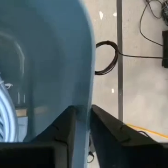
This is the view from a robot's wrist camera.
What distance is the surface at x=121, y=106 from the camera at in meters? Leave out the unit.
1.47

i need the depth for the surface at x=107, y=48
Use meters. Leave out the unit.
1.21

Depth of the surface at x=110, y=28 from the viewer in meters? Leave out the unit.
1.22

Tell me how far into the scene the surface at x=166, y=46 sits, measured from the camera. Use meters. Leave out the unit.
1.69

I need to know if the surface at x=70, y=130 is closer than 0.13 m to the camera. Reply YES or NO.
YES.

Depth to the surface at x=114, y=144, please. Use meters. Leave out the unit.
0.06

